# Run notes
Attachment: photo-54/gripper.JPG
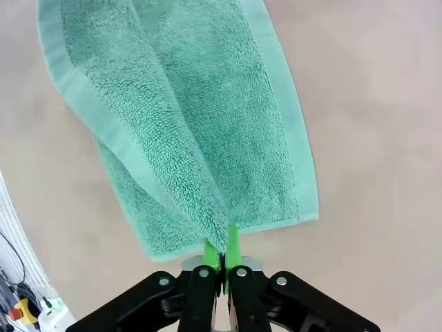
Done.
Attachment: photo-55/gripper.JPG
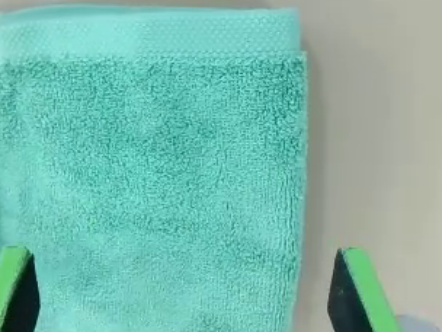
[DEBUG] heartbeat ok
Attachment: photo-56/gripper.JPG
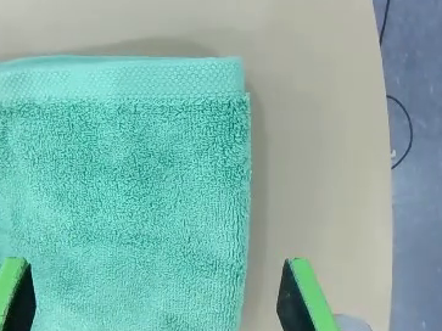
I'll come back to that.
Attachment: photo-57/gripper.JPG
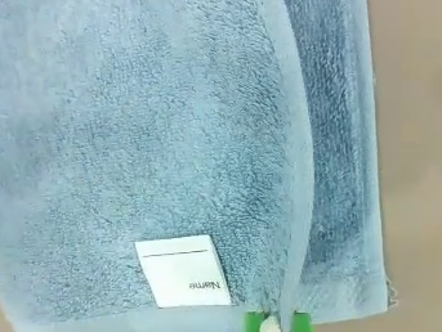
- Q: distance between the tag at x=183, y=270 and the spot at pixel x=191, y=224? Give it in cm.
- ~2.1 cm
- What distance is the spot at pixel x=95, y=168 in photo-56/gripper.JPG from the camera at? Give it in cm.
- 22.8 cm or so.
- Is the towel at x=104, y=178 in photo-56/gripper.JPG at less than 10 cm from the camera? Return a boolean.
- false
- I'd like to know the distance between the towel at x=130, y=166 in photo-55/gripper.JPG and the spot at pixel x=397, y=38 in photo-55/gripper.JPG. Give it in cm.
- 14.4 cm or so.
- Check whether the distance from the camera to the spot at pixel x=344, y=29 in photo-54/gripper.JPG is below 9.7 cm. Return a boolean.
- false
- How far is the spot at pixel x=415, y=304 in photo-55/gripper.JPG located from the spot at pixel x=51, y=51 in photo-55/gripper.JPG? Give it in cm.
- They're about 23.1 cm apart.
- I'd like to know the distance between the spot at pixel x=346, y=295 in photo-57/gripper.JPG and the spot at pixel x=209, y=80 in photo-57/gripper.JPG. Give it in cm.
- approx 9.7 cm
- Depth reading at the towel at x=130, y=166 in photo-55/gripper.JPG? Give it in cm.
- Estimated at 23.6 cm.
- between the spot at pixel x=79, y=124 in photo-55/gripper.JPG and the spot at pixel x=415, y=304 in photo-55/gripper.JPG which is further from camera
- That would be the spot at pixel x=415, y=304 in photo-55/gripper.JPG.
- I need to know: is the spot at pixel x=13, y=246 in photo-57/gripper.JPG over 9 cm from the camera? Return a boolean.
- true
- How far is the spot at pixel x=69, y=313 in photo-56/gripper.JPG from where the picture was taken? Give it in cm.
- That's 23.8 cm.
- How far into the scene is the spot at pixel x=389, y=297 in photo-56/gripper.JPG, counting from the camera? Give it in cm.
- The depth is 27.5 cm.
